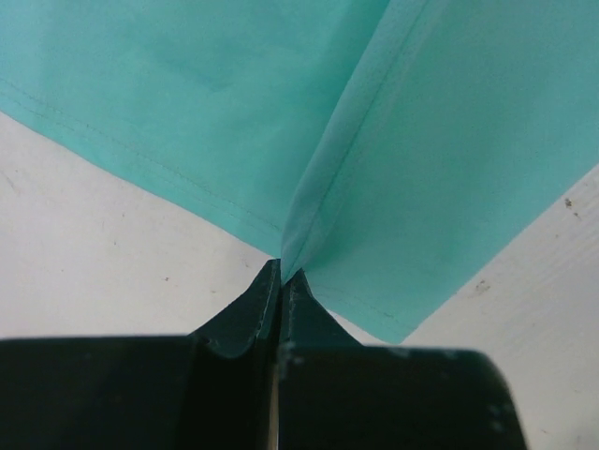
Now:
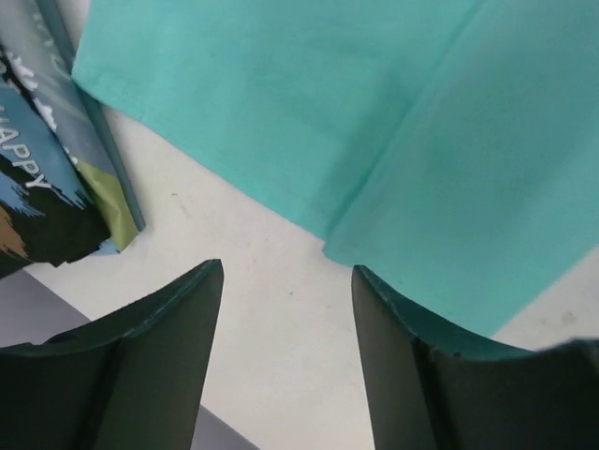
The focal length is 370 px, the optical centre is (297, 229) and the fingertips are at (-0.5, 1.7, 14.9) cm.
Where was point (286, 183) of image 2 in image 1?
[141, 145]
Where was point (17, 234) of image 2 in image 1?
out of view
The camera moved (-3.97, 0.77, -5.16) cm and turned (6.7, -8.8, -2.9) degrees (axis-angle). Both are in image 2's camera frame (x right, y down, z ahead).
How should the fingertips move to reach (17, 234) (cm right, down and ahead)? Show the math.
Same point in image 1: out of view, so can't triangulate
Depth: about 26.5 cm
Right of the camera: about -20.4 cm
Down from the camera: about 0.4 cm
Offset = (right, down, depth) - fingertips = (-20.4, 0.4, 26.5) - (-0.5, 1.7, 14.9) = (-19.9, -1.3, 11.6) cm
Is that point where the fingertips would close? no
